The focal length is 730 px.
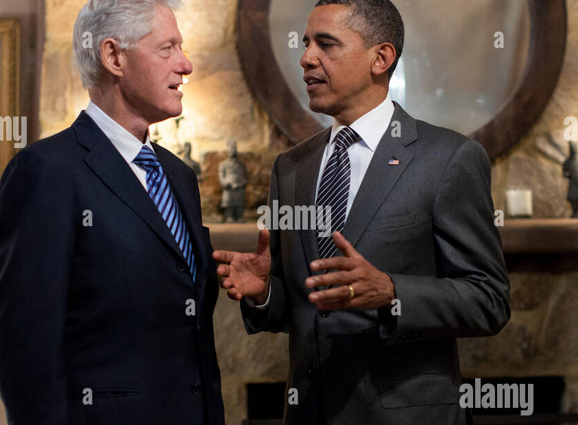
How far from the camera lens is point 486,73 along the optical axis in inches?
106

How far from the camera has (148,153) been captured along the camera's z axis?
154cm

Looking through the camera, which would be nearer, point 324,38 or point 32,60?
point 324,38

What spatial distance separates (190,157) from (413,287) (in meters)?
1.33

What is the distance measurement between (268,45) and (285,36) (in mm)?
76

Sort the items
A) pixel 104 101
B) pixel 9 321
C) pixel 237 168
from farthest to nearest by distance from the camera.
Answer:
pixel 237 168
pixel 104 101
pixel 9 321

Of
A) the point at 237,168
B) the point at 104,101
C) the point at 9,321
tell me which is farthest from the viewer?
the point at 237,168

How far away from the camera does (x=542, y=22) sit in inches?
105

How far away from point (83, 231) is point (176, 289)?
0.71ft

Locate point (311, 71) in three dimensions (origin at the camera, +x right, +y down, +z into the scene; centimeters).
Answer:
(5, -33, 172)

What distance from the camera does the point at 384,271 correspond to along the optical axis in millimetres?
1580

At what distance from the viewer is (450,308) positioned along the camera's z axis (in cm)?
153

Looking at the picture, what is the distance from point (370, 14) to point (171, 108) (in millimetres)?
538

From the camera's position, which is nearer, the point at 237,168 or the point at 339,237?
the point at 339,237

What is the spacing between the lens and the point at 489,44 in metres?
2.71

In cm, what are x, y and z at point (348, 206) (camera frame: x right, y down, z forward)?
(14, -1, 168)

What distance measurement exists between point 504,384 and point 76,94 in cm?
188

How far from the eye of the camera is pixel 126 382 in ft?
4.62

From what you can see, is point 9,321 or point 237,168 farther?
point 237,168

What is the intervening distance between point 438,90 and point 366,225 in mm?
1243

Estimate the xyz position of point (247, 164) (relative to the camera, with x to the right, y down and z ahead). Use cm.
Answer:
(-15, -17, 266)

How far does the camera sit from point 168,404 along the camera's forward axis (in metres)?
1.45

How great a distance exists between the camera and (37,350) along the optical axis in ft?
4.28
